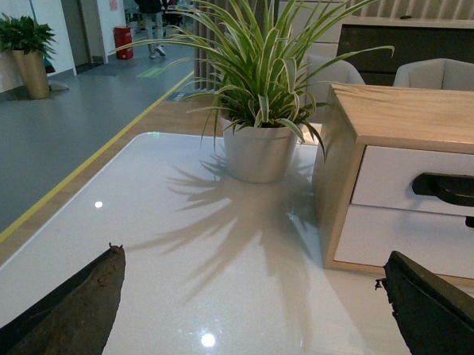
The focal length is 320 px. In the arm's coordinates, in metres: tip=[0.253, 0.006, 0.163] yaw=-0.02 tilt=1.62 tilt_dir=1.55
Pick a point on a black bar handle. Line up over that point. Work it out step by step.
Black bar handle: pixel (457, 190)
Going straight down, the gripper lands: below the image
Offset right in the image ≈ 0.249 m
Offset up in the image ≈ 0.222 m
Image right, in the arm's axes = (cos(yaw), sin(yaw)) = (cos(-0.02), sin(-0.02)) = (1.000, -0.020)
Image up, in the arm's axes = (-sin(yaw), cos(yaw)) = (0.020, 1.000)
Move = offset right · image right + offset up · image up = 0.249 · (1.000, -0.020) + 0.222 · (0.020, 1.000) = (0.253, 0.217) m
Target = tip + move = (0.253, 0.006) + (0.253, 0.217) = (0.506, 0.223) m
Distance to move = √(0.253² + 0.217²) = 0.333 m
Already lined up (within 0.02 m)? 0.333 ≥ 0.02, so no
